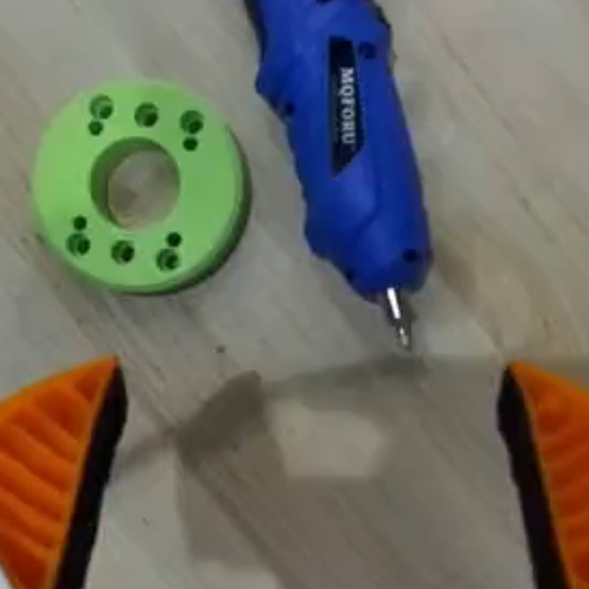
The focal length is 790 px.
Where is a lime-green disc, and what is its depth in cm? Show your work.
Location: (135, 115)
Endpoints: (33, 188), (245, 188)
Span in the image = 245 − 33 = 212 px
Real span ≈ 8.8 cm
Distance from the camera = focal length × real span / span in the image = 790 × 8.8 / 212 = 32.8 cm
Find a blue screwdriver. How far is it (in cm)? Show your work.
Location: (328, 83)
Endpoints: (295, 165), (409, 143)
Span in the image = √((409 − 295)² + (165 − 143)²) = 116 px
Real span ≈ 4.5 cm
Distance from the camera = focal length × real span / span in the image = 790 × 4.5 / 116 = 30.6 cm
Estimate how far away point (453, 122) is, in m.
0.338
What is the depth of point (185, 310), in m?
0.344
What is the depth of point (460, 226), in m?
0.338
